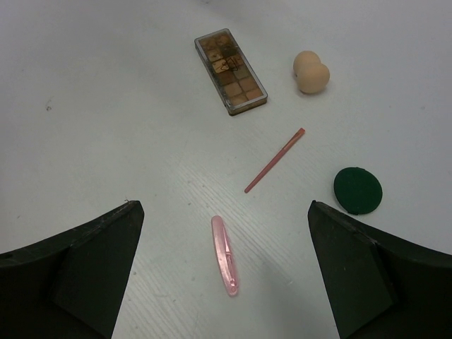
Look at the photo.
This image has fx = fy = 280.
<question>which way to nudge the arm for the pencil located at (274, 161), left or right</question>
<answer>right</answer>
<question>What is the depth gap between the gripper fingertips and the palette located at (231, 70), along the approach direction only in m?</question>
<answer>0.251 m</answer>
<question>what sideways move puts the gripper in line with the palette located at (231, 70) in m?</question>
<answer>right: 0.008 m</answer>
<question>left/right distance from the fingertips to the pink stick located at (224, 254)
Use m.</question>
<answer>right: 0.001 m</answer>
<question>Camera view: the compact located at (357, 191) left or right of the gripper?</question>
<answer>right</answer>
<question>Determine the axial distance between the fingertips and the pink stick located at (224, 254). Use m.</question>
<answer>0.036 m</answer>
<question>From the wrist camera view, is the sponge located at (311, 72) on the gripper's left side? Yes or no?</question>
<answer>no</answer>
